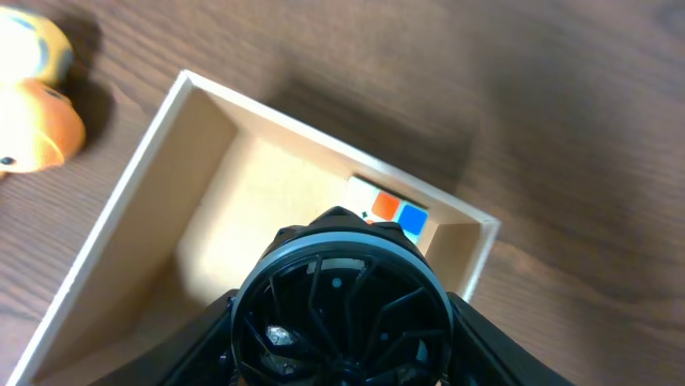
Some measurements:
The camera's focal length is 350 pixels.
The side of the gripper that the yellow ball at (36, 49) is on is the left.
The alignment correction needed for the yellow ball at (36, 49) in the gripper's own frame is 0.22 meters to the left and 0.06 meters up.
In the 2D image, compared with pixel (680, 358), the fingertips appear higher.
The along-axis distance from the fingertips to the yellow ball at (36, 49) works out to 0.19 meters.
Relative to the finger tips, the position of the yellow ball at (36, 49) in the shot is higher.
